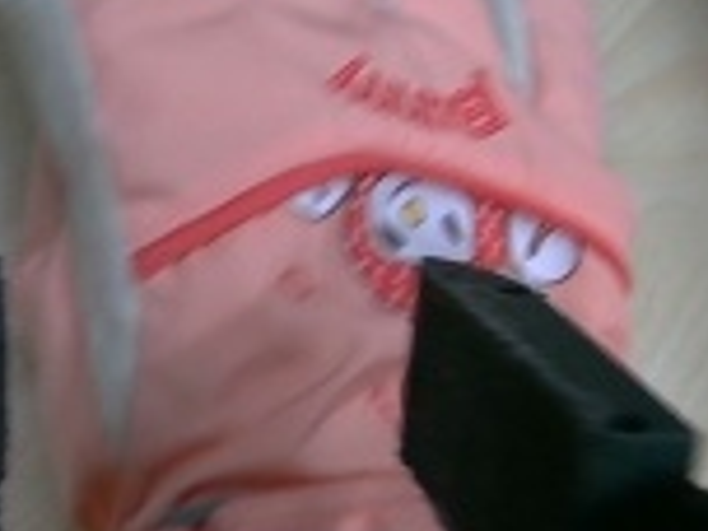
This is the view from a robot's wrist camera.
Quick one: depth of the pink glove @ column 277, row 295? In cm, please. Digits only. 14.1
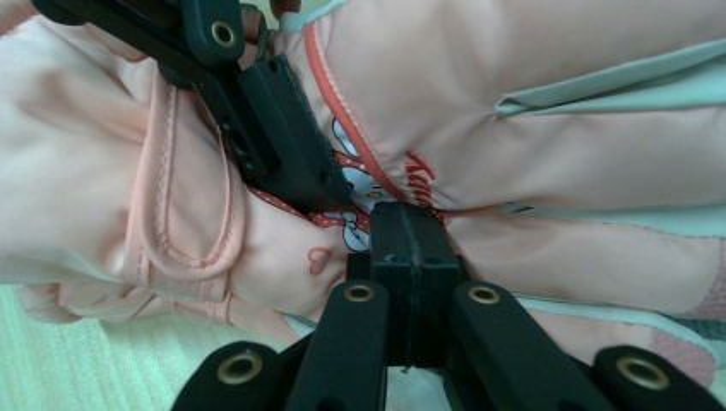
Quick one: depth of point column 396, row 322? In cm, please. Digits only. 7.7
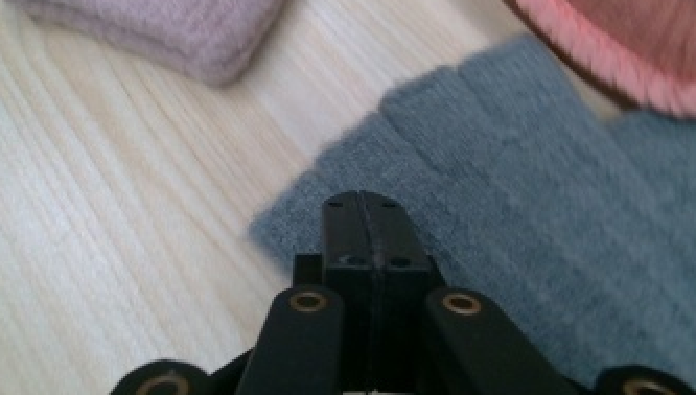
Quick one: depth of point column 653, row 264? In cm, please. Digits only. 9.6
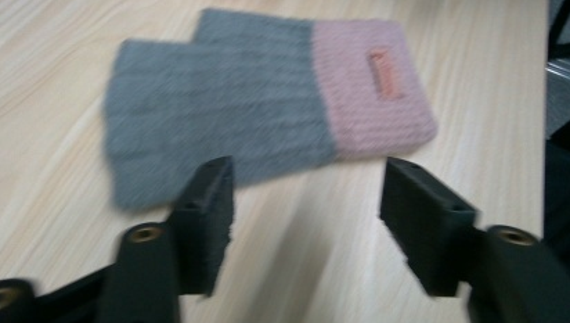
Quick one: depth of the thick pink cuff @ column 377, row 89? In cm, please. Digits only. 15.0
